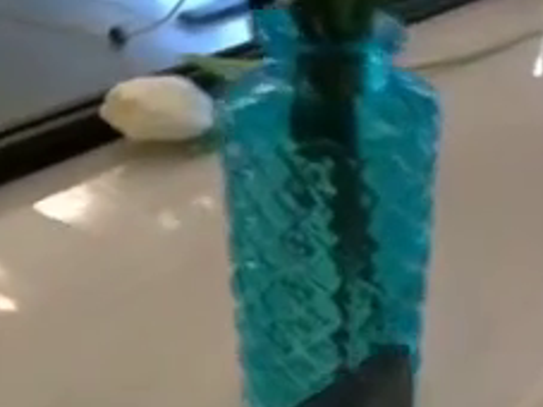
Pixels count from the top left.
Tell me if point 450,163 is nearer to the camera than 72 cm.
[1] No
[2] Yes
2

Which is closer to the camera if you compare point 84,209 and point 226,13?
[1] point 84,209
[2] point 226,13
1

How much more depth does point 171,27 have than point 314,250?
[1] 444.4 cm
[2] 244.0 cm
[3] 809.5 cm
2

how far apart point 226,13 and point 450,163
[1] 909.9 cm
[2] 236.4 cm
[3] 370.5 cm
[4] 580.6 cm
2

Depth estimate for point 532,283, please.
[1] 11.2 cm
[2] 30.6 cm
[3] 18.5 cm
[4] 6.8 cm
2

From this vantage point, how far off is point 104,82?
[1] 465.6 cm
[2] 226.4 cm
2

